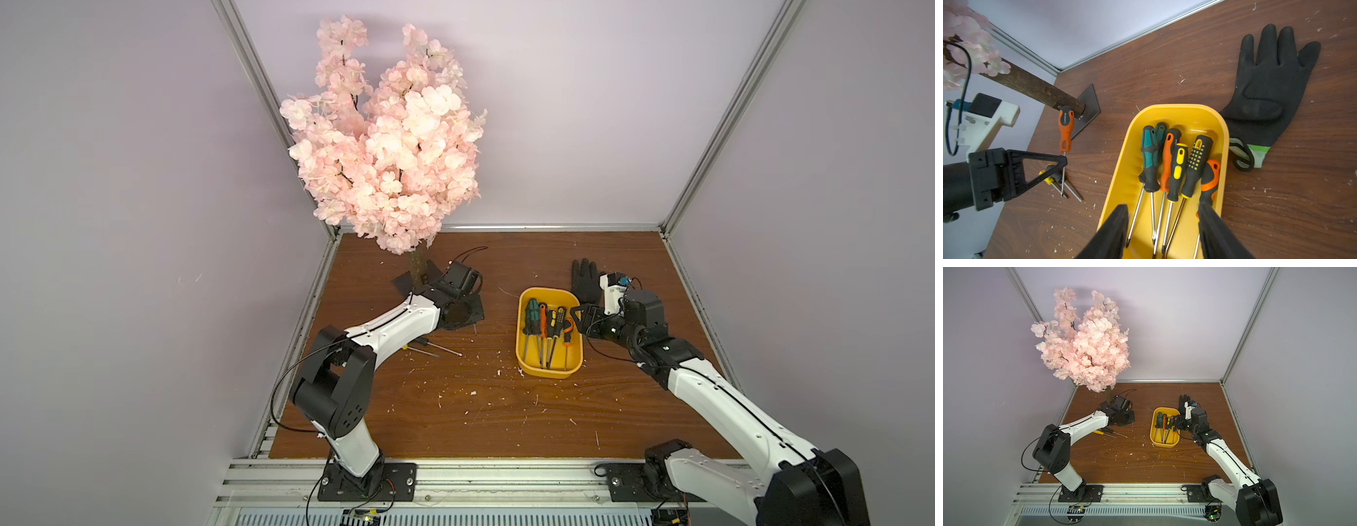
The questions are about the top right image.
* **the black glove at pixel (1268,89) offset from the gripper tips along pointing direction:** 16.2 centimetres.
* **lateral gap from the gripper to the black glove at pixel (1268,89):** Right by 16.3 centimetres.
